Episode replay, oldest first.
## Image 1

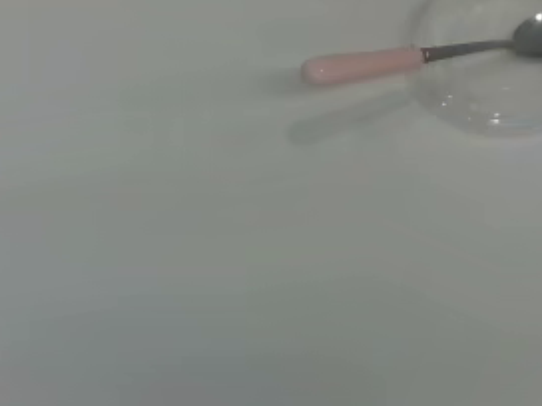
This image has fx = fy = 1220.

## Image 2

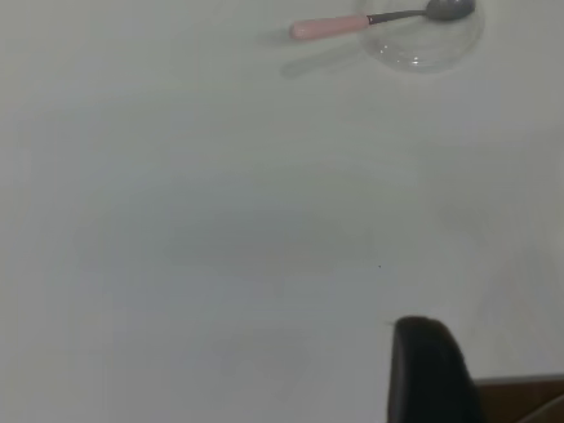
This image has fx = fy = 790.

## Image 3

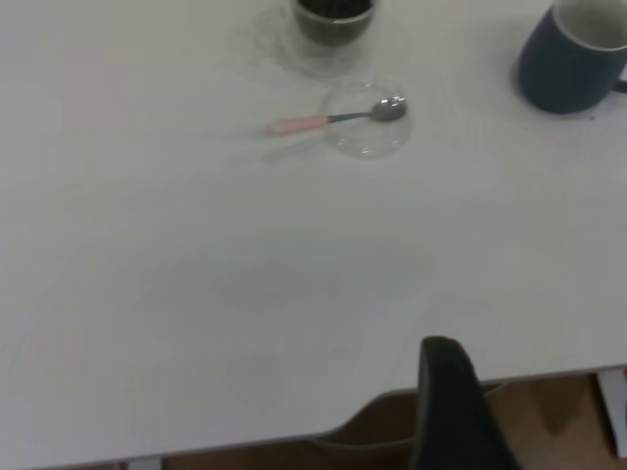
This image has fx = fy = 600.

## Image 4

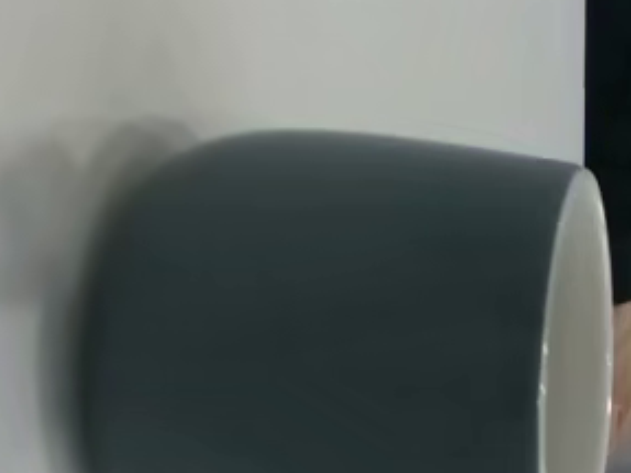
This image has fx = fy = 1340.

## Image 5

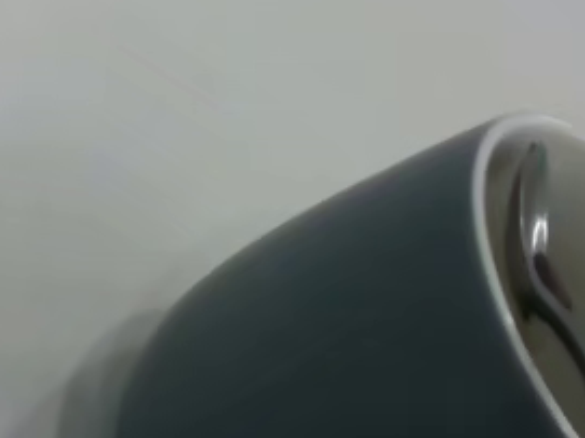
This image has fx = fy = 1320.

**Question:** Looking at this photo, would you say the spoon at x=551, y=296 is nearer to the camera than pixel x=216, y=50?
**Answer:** yes

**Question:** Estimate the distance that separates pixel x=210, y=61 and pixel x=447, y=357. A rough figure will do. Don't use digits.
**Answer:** fifteen centimetres

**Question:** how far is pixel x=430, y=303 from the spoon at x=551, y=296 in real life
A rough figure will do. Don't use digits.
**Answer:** five centimetres

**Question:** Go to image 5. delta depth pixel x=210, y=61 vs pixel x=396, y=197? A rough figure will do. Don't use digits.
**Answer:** twelve centimetres

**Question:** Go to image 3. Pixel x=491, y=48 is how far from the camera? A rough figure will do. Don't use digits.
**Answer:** sixty-two centimetres

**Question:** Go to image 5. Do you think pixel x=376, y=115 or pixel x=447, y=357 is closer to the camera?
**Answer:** pixel x=447, y=357

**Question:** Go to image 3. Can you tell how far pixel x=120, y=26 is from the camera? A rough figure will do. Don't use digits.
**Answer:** sixty centimetres

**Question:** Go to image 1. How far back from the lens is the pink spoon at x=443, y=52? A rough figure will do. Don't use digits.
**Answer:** fifty-eight centimetres

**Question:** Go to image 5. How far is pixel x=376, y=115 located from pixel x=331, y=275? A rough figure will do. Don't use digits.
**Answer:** seventeen centimetres

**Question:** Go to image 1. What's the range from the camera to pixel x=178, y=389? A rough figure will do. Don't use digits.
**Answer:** fifty centimetres

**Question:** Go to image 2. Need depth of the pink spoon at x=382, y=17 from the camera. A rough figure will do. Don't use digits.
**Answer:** fifty-seven centimetres

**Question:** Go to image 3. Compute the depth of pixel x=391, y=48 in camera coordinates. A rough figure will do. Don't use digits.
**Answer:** sixty-two centimetres

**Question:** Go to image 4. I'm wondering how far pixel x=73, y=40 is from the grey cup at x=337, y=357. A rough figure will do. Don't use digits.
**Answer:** eight centimetres

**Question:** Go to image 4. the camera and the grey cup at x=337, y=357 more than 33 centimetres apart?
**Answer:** no

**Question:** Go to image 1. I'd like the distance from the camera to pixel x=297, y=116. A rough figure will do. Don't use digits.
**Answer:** fifty-six centimetres

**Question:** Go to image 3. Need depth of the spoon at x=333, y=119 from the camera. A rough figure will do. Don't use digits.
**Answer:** fifty-seven centimetres

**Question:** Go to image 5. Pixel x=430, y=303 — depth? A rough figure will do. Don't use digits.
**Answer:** eighteen centimetres

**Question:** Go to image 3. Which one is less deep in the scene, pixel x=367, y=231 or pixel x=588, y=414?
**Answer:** pixel x=367, y=231

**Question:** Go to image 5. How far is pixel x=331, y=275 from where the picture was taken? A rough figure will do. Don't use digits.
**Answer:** twenty centimetres

